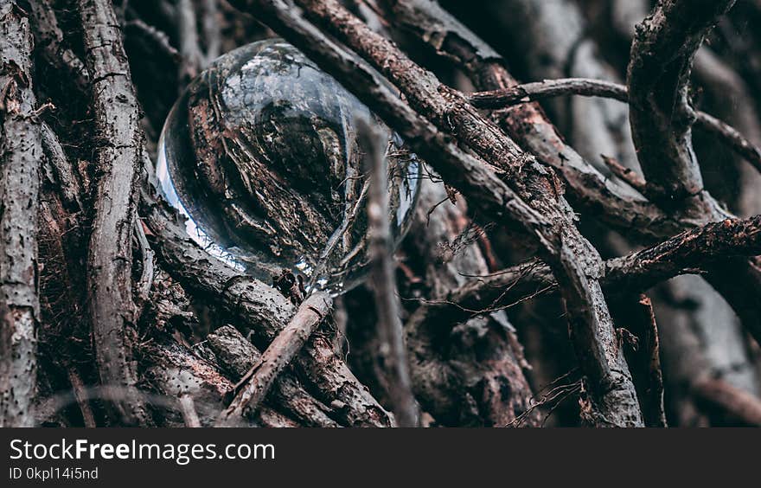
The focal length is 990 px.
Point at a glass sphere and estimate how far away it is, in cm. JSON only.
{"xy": [278, 169], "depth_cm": 31.7}
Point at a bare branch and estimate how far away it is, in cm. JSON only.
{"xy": [387, 284], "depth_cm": 22.9}
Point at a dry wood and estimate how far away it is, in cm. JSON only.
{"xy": [278, 356], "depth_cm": 30.4}
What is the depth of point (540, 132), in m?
0.398
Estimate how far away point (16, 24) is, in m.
0.313
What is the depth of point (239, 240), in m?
0.324
